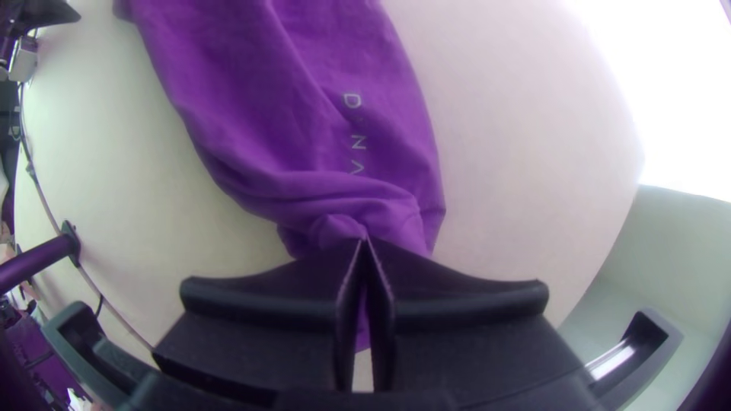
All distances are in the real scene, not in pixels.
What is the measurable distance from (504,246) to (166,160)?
32.6 cm

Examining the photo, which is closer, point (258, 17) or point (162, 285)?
point (258, 17)

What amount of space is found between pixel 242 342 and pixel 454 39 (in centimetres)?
24.7

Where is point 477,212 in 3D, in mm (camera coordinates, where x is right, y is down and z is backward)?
(101, 35, -222)

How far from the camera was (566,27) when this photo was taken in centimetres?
22.3

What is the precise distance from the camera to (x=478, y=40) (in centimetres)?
20.6

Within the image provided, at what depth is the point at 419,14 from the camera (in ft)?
0.64

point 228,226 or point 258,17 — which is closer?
point 258,17

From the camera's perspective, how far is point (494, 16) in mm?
207

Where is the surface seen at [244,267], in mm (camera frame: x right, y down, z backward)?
(-104, 79, -195)

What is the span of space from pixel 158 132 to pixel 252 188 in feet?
0.43

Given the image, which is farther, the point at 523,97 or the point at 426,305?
the point at 523,97

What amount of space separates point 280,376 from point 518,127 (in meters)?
0.26

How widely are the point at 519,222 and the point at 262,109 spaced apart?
9.94 inches

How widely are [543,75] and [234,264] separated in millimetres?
357

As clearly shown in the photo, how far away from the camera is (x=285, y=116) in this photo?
0.500 feet

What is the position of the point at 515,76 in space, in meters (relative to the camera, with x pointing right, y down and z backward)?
(0.148, -0.097, -0.216)

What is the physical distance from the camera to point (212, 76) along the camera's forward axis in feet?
0.48

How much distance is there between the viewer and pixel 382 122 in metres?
0.17

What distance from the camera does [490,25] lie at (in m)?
0.21

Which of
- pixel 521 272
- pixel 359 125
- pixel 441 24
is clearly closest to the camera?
pixel 359 125

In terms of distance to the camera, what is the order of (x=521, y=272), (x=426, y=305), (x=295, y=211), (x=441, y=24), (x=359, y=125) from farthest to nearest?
(x=521, y=272) > (x=441, y=24) > (x=359, y=125) > (x=295, y=211) > (x=426, y=305)

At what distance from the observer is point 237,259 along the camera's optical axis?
0.19m
